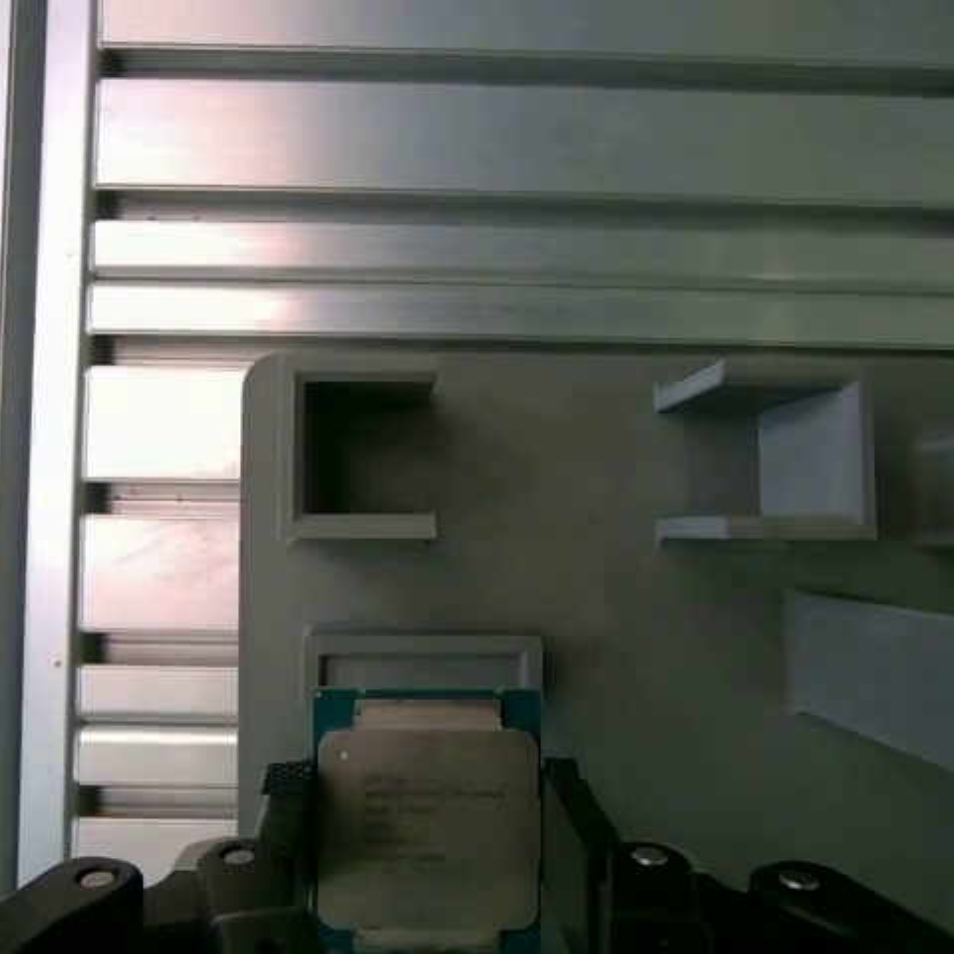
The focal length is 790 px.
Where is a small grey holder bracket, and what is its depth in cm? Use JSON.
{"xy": [807, 416], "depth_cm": 18.4}
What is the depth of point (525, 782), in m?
0.152
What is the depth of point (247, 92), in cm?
21.7
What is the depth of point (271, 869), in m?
0.107
